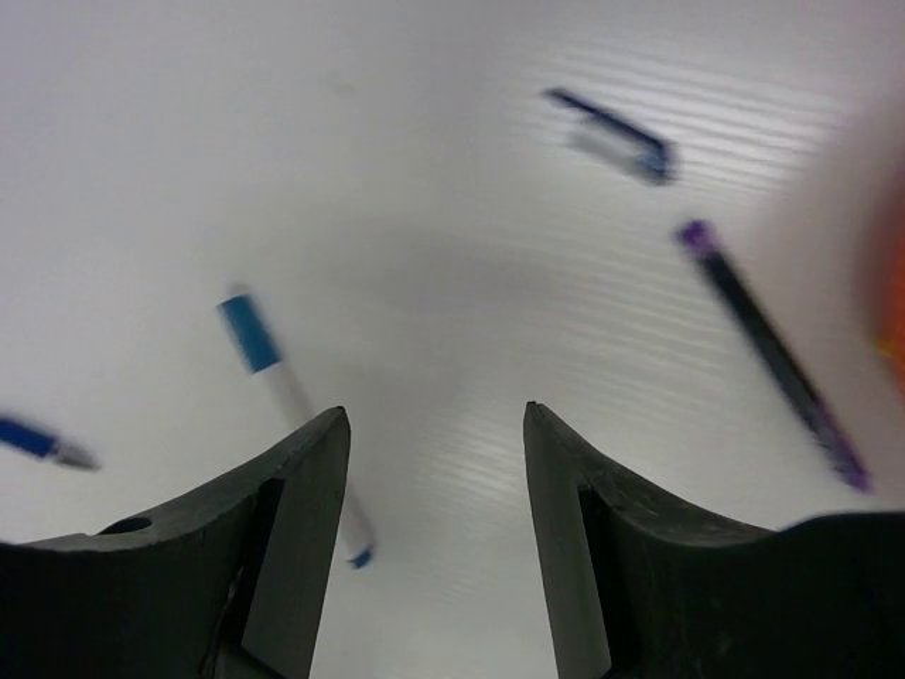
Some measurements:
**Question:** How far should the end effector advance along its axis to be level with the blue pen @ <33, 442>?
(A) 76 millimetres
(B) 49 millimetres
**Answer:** (B) 49 millimetres

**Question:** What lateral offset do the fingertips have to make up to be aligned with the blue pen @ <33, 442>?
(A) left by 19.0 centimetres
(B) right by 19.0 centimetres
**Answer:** (A) left by 19.0 centimetres

